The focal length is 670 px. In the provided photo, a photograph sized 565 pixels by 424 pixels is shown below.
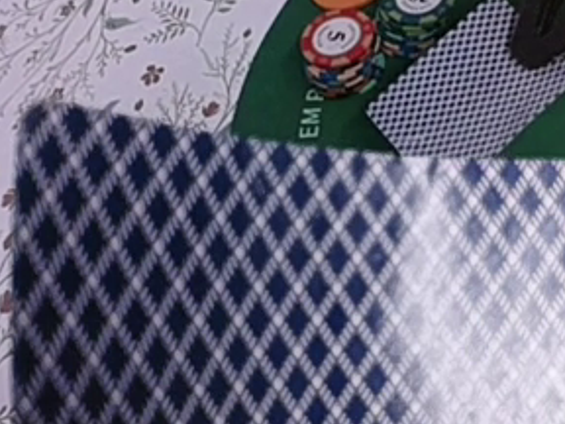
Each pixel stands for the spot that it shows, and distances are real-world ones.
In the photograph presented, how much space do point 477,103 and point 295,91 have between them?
12.5 cm

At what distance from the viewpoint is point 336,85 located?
0.353 m

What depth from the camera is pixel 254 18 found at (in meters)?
0.419

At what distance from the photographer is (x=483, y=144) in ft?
0.910

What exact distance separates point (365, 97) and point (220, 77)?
98 millimetres

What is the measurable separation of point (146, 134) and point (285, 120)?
31.8cm

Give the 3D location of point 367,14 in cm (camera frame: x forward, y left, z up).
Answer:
(38.1, -4.9, 11.6)

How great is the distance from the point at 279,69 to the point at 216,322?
0.345 meters

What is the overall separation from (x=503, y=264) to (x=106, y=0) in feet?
1.569

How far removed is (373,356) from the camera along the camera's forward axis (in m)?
0.059

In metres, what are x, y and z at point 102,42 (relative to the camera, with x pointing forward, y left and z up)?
(0.463, 0.132, 0.120)

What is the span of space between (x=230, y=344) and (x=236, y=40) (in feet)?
1.246

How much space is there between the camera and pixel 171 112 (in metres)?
0.407

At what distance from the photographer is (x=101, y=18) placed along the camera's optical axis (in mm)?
477

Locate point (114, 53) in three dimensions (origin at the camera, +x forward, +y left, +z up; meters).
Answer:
(0.452, 0.119, 0.109)

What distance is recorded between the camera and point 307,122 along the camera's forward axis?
1.196 ft

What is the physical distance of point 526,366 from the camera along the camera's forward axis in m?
0.063

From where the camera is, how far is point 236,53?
410 mm
